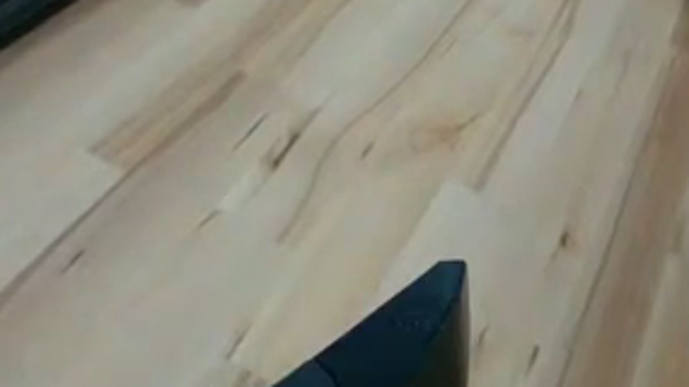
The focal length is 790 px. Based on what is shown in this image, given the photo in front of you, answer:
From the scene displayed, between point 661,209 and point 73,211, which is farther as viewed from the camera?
point 661,209

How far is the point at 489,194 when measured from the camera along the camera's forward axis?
0.432m

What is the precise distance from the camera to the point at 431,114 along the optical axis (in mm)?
462

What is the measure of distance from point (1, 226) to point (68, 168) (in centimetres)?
4.0

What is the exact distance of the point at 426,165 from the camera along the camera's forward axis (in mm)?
437

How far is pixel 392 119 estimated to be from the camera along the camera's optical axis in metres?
0.455

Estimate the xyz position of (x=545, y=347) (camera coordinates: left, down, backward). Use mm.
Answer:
(-99, 76, -378)

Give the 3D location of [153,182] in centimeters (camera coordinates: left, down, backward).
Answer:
(8.8, -0.6, -40.2)

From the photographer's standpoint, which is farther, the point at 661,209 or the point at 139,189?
the point at 661,209

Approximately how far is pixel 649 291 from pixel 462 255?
106 mm

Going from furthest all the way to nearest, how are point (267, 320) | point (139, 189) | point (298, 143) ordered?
point (298, 143)
point (139, 189)
point (267, 320)

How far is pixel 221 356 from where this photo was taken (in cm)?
35.3

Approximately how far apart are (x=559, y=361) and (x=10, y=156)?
276mm

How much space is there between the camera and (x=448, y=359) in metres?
0.086

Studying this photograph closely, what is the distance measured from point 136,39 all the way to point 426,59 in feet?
0.547

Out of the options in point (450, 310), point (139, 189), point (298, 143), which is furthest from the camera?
point (298, 143)

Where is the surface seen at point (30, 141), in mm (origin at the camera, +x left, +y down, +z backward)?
(144, -25, -405)

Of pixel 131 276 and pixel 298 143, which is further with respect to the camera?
pixel 298 143

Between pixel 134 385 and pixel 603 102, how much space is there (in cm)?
32.7

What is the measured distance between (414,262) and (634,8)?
0.309 meters

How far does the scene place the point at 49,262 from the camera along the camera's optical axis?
36.9cm

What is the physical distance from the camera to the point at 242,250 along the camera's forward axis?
38.6 cm

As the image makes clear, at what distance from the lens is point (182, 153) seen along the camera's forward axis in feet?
1.364
